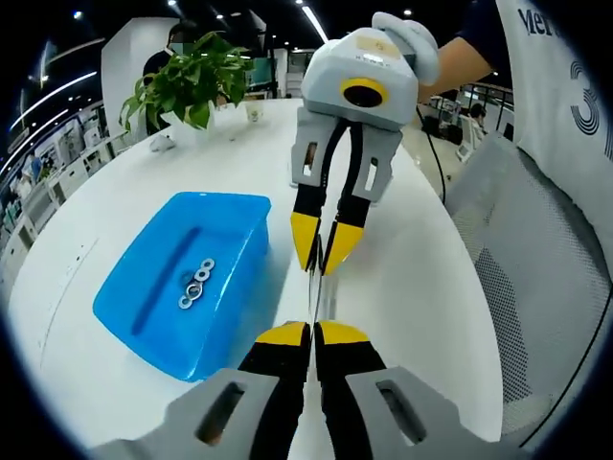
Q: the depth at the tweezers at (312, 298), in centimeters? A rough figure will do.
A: 17 cm
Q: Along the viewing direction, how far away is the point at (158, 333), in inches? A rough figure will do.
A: 5 in
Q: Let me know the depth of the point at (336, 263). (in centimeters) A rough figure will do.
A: 15 cm
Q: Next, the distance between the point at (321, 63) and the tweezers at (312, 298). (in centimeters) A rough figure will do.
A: 17 cm
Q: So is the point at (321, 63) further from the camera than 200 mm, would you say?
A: No
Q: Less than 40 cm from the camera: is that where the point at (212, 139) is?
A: No
